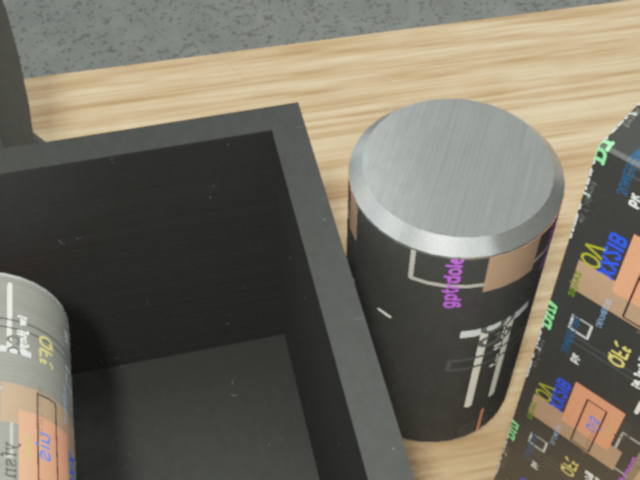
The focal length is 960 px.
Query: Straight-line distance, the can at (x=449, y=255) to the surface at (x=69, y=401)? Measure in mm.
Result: roughly 117 mm
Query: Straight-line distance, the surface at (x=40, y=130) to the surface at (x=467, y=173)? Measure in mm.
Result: roughly 262 mm
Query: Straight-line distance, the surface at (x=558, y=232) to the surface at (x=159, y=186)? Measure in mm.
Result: roughly 200 mm
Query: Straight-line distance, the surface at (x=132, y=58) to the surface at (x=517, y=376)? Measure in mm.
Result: roughly 1480 mm
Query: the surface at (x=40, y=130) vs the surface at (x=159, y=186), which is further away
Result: The surface at (x=40, y=130) lies farther out.
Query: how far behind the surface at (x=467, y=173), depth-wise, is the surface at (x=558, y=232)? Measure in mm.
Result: Something like 143 mm.
